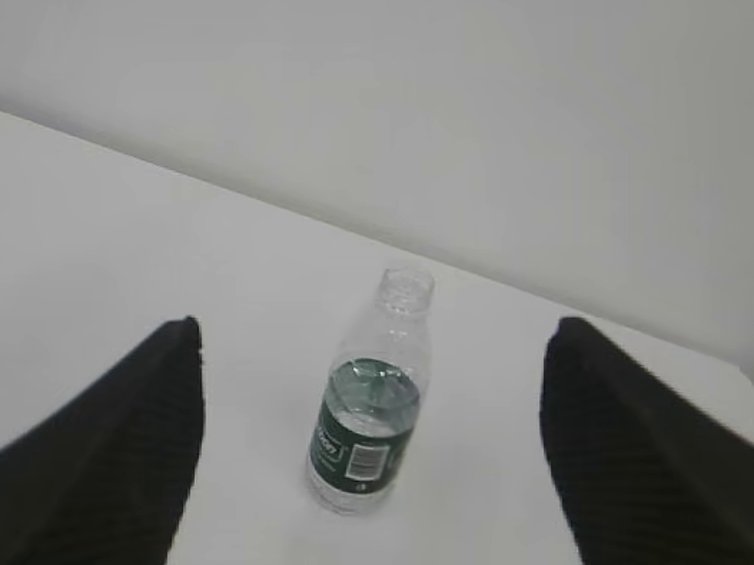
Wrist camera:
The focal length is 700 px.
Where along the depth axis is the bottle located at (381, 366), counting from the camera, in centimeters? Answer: I'd say 39.2cm.
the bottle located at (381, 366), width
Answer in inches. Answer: Looks like 2.2in.
